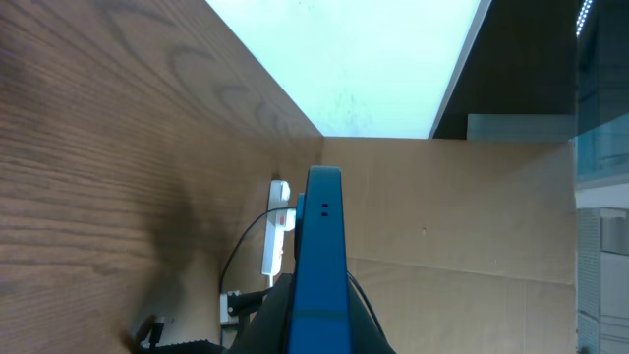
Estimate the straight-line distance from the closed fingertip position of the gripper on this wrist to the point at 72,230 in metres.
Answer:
0.278

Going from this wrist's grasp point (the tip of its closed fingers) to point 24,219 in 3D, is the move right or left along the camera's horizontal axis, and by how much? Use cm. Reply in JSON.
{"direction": "left", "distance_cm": 22.1}

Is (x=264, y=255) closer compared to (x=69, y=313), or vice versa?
(x=69, y=313)

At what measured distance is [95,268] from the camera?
299mm

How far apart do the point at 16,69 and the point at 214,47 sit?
27.2cm

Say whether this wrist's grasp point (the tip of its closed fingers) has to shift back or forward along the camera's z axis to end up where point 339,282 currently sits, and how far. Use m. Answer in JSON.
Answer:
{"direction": "back", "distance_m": 0.021}

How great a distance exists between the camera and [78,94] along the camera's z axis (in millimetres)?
273

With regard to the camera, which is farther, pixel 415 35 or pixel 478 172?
pixel 478 172

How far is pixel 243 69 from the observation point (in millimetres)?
557

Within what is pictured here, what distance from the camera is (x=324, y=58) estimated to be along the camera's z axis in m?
0.575

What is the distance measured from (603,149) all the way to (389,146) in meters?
2.661

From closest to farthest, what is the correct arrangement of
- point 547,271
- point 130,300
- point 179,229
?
1. point 130,300
2. point 179,229
3. point 547,271

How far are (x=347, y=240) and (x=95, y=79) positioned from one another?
34.79 inches

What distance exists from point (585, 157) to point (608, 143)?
0.198m

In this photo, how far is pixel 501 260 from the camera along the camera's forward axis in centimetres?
92.8

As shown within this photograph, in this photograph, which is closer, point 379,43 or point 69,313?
point 69,313

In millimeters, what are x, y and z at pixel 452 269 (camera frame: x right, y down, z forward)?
(410, 280, 962)

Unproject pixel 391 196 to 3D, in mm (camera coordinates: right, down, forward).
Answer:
(243, 62, 1043)

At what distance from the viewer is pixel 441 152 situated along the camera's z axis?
101.6 centimetres

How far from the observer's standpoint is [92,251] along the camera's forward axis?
296 mm

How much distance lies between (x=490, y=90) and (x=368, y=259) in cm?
60.8

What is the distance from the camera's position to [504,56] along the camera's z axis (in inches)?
27.06

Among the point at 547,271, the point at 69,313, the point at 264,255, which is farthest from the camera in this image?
the point at 547,271

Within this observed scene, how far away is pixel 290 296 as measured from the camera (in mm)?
78

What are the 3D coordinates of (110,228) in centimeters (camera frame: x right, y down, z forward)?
(-20.4, 5.1, 31.3)

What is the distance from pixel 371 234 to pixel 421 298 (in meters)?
0.242

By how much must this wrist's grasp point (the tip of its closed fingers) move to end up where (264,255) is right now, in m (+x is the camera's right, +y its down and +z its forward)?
(-0.111, 0.134, 0.592)
